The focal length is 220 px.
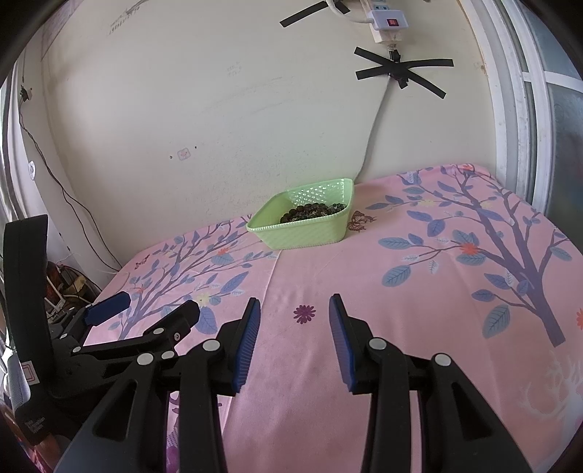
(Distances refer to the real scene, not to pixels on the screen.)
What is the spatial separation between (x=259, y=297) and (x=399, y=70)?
0.482m

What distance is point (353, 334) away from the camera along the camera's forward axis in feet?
0.271

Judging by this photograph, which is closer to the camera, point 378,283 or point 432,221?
point 378,283

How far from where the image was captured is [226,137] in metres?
0.427

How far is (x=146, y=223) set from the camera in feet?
1.920

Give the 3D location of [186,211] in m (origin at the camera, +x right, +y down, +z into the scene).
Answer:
(-0.287, -0.098, 0.549)

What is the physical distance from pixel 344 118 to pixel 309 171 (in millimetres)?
138

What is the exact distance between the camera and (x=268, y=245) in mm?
373

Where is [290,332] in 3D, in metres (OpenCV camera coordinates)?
(-0.003, 0.090, 0.228)

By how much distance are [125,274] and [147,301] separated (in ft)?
0.904

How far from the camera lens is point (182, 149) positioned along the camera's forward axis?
44.6 cm

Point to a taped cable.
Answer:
(398,71)

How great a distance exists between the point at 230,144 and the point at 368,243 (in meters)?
0.350

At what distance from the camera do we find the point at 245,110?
388 mm

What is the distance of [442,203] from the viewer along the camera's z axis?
325mm

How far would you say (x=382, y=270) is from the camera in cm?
25.5

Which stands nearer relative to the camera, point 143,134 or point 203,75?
point 203,75

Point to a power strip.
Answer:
(388, 18)

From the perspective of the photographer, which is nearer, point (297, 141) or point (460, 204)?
point (460, 204)
